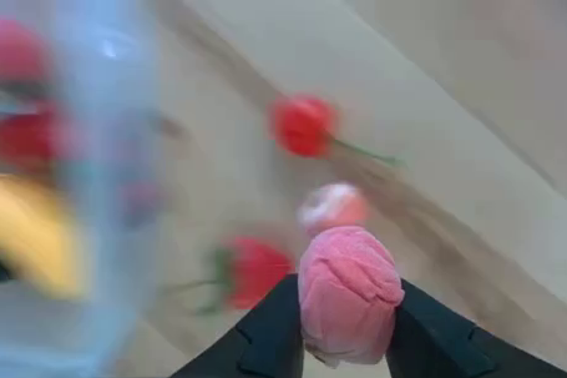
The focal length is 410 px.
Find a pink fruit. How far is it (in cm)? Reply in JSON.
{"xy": [348, 293], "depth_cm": 8.7}
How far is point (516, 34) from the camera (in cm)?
15.5
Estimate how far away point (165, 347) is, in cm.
21.3
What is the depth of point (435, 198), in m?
0.17
